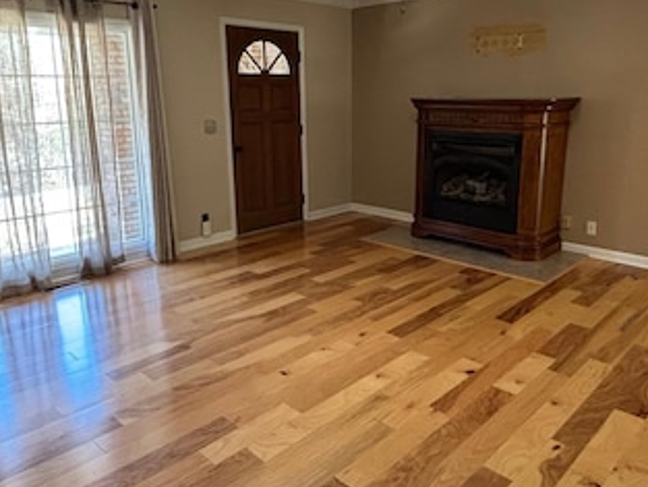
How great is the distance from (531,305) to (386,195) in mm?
2795

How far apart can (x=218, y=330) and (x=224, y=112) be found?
2.44 m

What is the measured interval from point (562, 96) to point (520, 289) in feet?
6.00

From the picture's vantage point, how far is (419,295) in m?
3.86

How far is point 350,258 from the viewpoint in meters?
4.74

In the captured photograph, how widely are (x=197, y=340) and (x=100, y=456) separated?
103 cm

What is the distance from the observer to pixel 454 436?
235 centimetres

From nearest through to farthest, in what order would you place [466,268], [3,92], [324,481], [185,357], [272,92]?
[324,481] → [185,357] → [3,92] → [466,268] → [272,92]

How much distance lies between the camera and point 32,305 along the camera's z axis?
3848 mm

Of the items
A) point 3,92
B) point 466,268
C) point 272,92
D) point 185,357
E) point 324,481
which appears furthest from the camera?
point 272,92

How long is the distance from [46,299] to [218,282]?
3.96 feet

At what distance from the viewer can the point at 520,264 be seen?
173 inches

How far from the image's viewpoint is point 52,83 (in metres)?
3.93

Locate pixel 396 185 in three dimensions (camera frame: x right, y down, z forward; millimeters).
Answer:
(826, -677, 6014)

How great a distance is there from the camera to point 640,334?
317 centimetres

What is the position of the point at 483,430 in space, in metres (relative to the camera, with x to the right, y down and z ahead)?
(0.70, 0.80, 2.38)

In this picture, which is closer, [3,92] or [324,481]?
[324,481]

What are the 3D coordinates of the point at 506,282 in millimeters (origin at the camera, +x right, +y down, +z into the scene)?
(1380, 282, 4038)

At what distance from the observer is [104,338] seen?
332 centimetres

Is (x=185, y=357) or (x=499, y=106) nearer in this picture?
(x=185, y=357)

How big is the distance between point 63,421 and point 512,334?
2421mm

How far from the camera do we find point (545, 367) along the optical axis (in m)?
2.85

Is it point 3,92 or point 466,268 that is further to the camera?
point 466,268
